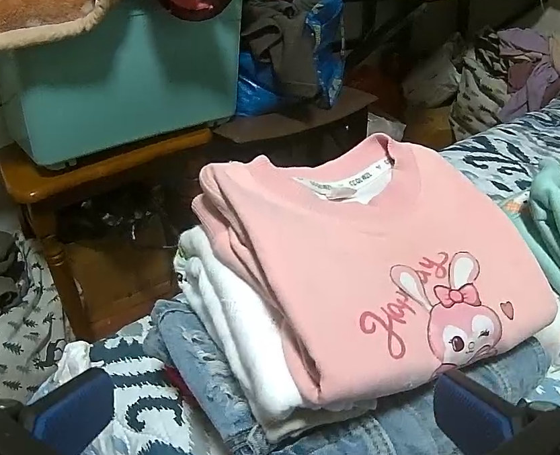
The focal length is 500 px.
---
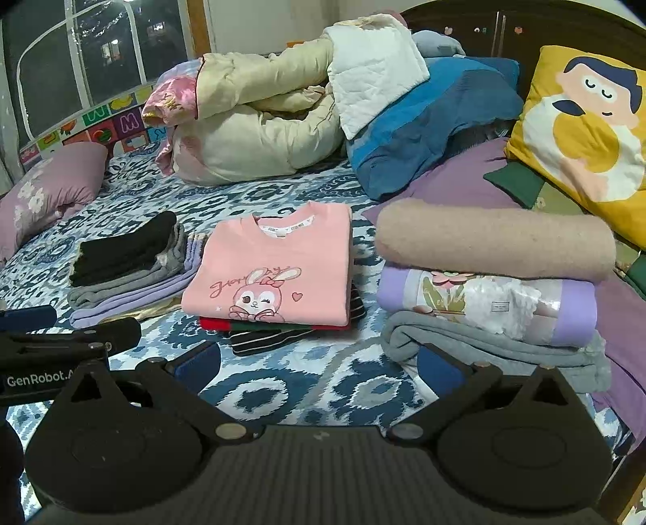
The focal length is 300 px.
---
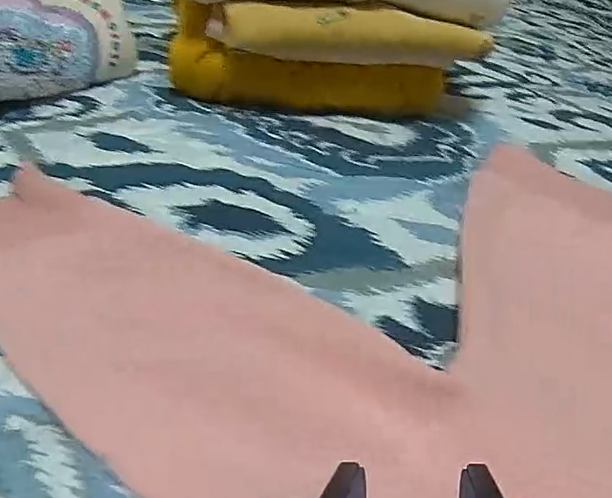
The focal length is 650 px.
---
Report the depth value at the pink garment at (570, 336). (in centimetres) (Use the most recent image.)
About 24.1 cm.

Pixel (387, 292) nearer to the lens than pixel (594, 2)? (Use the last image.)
Yes.

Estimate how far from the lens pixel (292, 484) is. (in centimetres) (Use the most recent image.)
About 17.2 cm.

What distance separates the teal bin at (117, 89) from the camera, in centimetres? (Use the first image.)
About 78.6 cm.

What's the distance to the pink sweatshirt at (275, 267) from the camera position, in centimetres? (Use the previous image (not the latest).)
About 33.5 cm.

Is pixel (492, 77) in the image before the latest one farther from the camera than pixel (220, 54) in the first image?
No.

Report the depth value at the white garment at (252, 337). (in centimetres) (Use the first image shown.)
About 21.5 cm.

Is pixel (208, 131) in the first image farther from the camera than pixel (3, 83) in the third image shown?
Yes.

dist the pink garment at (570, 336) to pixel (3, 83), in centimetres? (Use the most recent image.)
About 34.8 cm.

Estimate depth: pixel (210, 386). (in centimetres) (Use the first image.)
About 24.8 cm.

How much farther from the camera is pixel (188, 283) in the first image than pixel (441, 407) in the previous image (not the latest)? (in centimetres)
22.8 cm.

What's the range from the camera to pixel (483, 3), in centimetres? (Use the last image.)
About 38.3 cm.

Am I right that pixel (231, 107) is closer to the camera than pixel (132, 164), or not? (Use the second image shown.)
Yes.

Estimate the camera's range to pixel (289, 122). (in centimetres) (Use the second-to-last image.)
About 65.0 cm.

